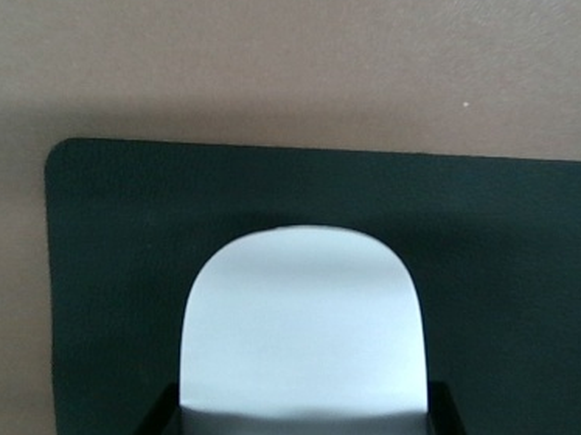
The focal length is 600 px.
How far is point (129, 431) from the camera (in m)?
0.206
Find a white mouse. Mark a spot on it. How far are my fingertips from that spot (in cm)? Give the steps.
Where the fingertips would meet: at (308, 409), depth ≈ 16.4 cm
White mouse: at (303, 400), depth ≈ 14.3 cm
Ahead = object depth − fingertip depth = 14.3 − 16.4 = -2.1 cm
Right of the fingertips ≈ 0.0 cm
Down from the fingertips ≈ -1.1 cm
Total distance = √(ahead² + right² + down²) = √((-2.1)² + 0.0² + (-1.1)²) = 2.4 cm
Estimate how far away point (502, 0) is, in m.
0.181
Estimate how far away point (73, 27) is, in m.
0.182
